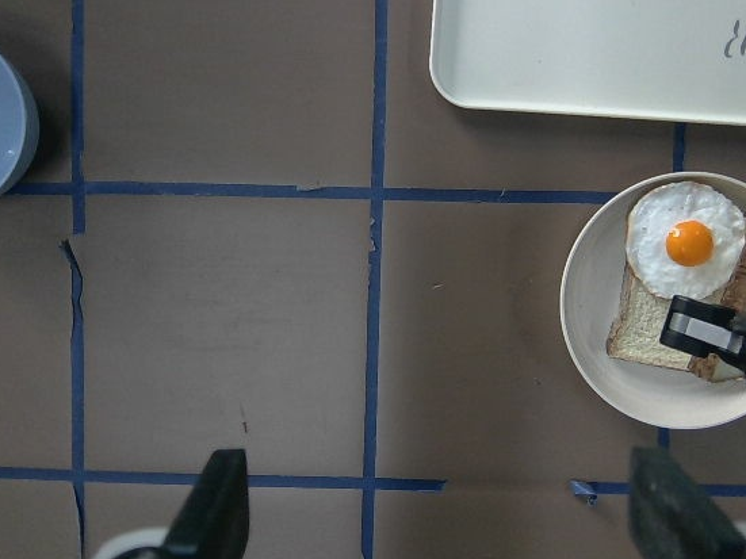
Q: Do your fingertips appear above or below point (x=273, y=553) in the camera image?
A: above
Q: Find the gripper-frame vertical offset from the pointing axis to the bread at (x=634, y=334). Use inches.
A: down: 2.1 inches
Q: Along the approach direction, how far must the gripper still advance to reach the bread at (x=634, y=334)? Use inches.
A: 12.9 inches
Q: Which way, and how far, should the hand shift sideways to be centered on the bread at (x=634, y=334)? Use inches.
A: right: 7.3 inches
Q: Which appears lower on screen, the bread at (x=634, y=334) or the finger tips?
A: the finger tips
